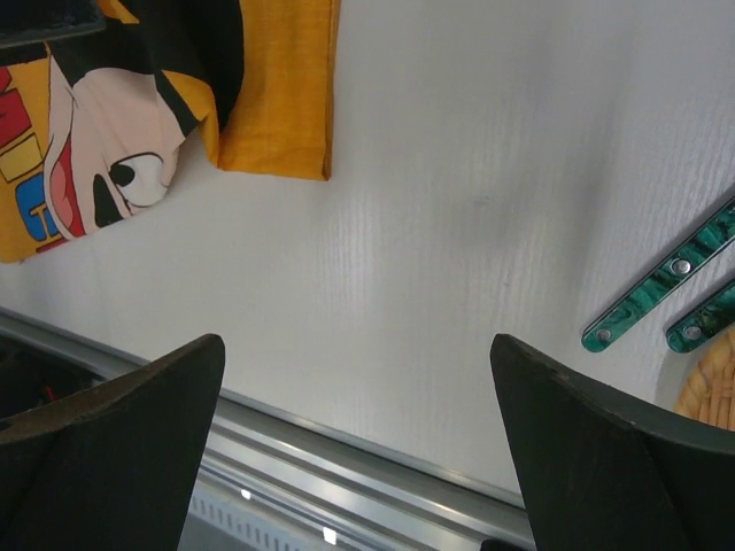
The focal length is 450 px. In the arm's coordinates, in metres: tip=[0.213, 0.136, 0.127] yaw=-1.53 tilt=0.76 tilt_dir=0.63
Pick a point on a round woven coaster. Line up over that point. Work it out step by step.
Round woven coaster: at (705, 396)
Where the gripper would land: (456, 268)
Offset right in the image ≈ 0.118 m
Offset up in the image ≈ -0.040 m
Image right, in the arm's axes = (cos(yaw), sin(yaw)) = (cos(-1.53), sin(-1.53)) = (0.041, -0.999)
Image up, in the arm's axes = (-sin(yaw), cos(yaw)) = (0.999, 0.041)
Move = offset right · image right + offset up · image up = 0.118 · (0.041, -0.999) + (-0.040) · (0.999, 0.041) = (-0.035, -0.120) m
New position = tip + move = (0.213, 0.136) + (-0.035, -0.120) = (0.178, 0.016) m
Distance to move = √((-0.035)² + (-0.120)²) = 0.125 m
Lined up before moving (within 0.02 m)? 0.125 ≥ 0.02, so no
